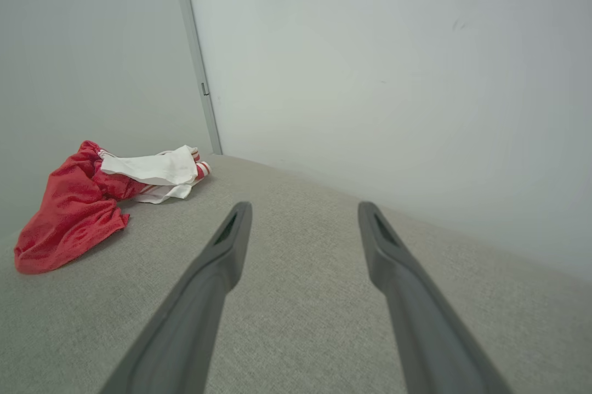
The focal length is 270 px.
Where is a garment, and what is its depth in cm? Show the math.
Location: (77, 219)
Endpoints: (44, 196), (100, 242)
Apparent span = sqrt((100 - 44)^2 + (242 - 196)^2) = 72 px
Actual span: about 9.2 cm
Depth = focal length * actual span / apparent span = 270 * 9.2 / 72 = 34.5 cm
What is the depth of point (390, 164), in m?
0.545
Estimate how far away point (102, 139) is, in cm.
63.5
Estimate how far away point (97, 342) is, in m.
0.234
